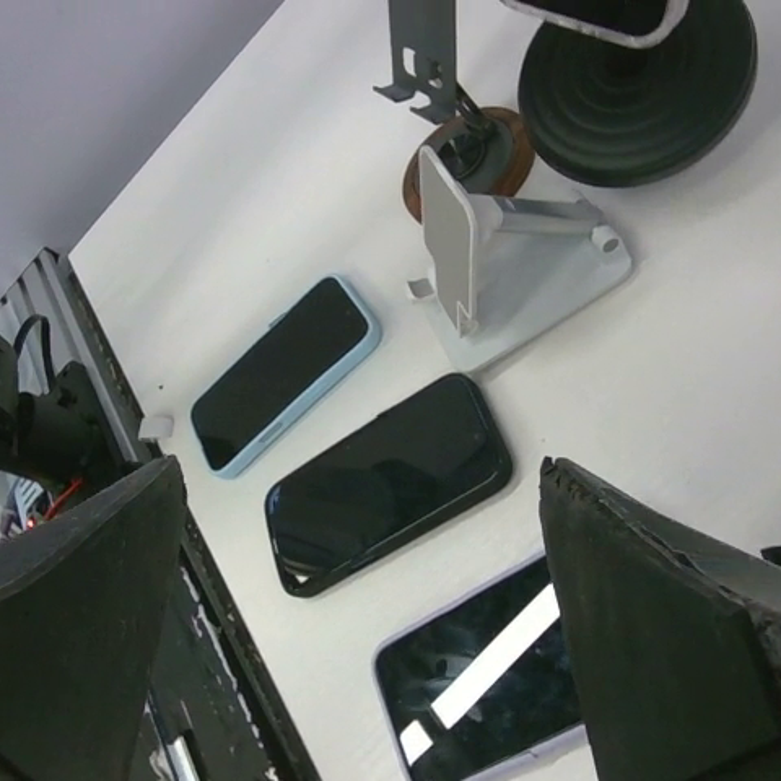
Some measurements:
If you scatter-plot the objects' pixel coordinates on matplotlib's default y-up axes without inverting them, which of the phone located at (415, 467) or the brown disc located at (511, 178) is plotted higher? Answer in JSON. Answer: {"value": "the phone"}
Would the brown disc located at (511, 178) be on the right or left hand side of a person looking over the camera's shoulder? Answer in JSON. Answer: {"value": "right"}
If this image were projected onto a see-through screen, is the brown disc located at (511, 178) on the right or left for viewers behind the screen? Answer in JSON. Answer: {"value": "left"}
